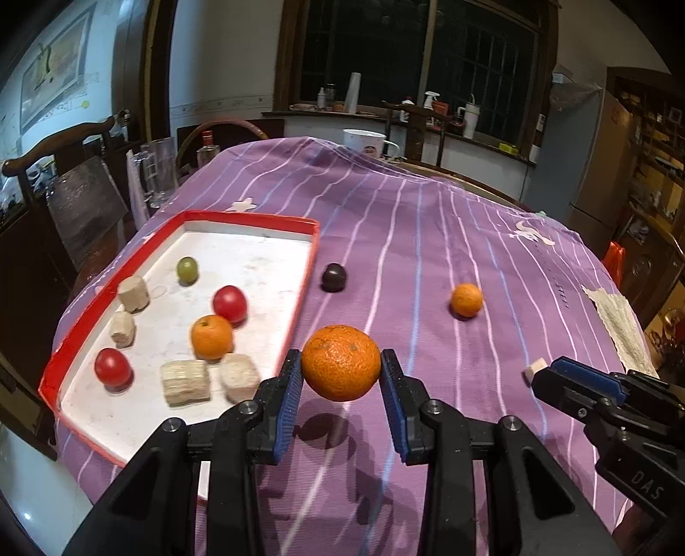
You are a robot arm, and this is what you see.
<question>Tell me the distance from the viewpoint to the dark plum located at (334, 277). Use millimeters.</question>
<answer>251</answer>
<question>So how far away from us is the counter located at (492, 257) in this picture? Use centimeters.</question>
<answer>35.5</answer>
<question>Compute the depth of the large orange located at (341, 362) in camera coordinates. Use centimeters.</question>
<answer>10.2</answer>
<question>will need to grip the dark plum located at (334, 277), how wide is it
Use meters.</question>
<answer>0.026</answer>
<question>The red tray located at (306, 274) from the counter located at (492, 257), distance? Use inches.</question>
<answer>11.6</answer>
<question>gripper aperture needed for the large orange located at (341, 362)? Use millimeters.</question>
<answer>34</answer>
